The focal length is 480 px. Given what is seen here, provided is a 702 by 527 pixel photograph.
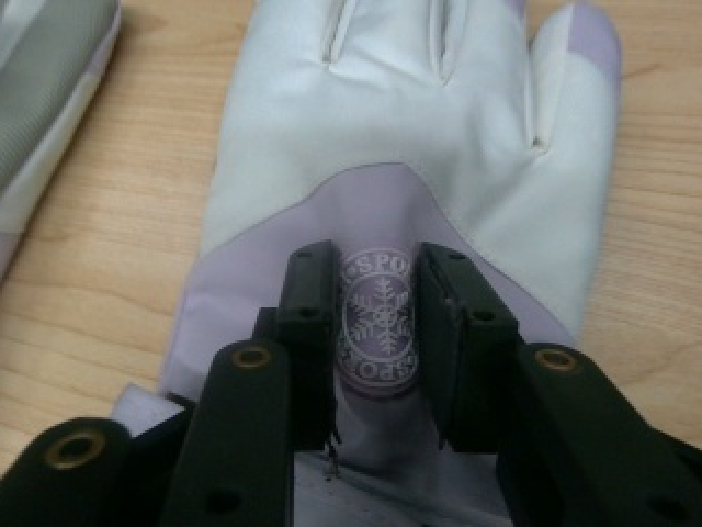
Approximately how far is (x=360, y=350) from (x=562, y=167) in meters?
0.058

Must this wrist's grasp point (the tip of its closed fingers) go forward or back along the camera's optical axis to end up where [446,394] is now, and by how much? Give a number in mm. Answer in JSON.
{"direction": "back", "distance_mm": 35}

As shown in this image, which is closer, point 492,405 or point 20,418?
point 492,405

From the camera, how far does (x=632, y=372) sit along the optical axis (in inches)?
5.18

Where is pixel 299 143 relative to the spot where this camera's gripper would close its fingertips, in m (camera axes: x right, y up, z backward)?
(-0.016, 0.036, -0.003)

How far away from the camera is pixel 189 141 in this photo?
16.4 cm

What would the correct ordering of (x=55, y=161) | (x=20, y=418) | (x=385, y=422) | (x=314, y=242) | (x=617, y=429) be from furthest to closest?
1. (x=55, y=161)
2. (x=20, y=418)
3. (x=314, y=242)
4. (x=385, y=422)
5. (x=617, y=429)

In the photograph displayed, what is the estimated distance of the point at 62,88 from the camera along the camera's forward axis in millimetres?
151

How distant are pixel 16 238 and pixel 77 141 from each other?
1.64 inches

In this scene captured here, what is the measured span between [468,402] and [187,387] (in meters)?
0.065

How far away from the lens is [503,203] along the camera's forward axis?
10.0cm

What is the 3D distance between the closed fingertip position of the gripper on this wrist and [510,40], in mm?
70

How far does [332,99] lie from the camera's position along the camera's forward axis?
0.376 ft

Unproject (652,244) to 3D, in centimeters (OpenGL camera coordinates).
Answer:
(8.9, 0.6, -14.5)

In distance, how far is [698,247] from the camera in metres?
0.144

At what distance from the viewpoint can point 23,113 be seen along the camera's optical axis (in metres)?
0.143

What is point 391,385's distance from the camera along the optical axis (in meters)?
0.088

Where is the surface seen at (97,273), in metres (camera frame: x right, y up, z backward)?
(-0.080, -0.003, -0.147)

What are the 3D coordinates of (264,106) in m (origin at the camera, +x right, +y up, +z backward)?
(-0.022, 0.040, -0.121)

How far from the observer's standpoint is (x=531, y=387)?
0.213 feet

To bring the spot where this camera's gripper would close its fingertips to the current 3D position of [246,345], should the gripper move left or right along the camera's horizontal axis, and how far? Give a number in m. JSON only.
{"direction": "left", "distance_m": 0.019}

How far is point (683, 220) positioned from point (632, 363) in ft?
0.159

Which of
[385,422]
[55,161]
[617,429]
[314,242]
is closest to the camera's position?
[617,429]

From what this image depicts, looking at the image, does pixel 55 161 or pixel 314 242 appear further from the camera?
pixel 55 161

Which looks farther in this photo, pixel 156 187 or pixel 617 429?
pixel 156 187

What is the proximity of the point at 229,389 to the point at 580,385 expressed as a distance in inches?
1.85
